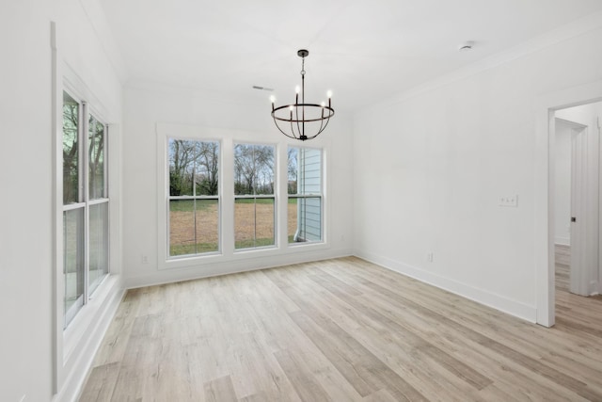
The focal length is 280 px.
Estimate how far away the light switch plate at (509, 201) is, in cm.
312.7
